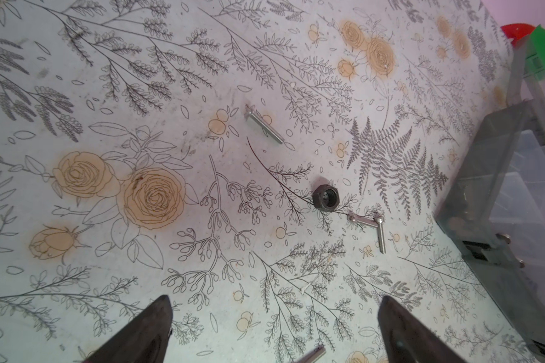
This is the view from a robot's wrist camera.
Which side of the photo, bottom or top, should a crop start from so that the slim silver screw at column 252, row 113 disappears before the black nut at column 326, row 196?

top

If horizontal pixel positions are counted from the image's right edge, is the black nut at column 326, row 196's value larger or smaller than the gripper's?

smaller

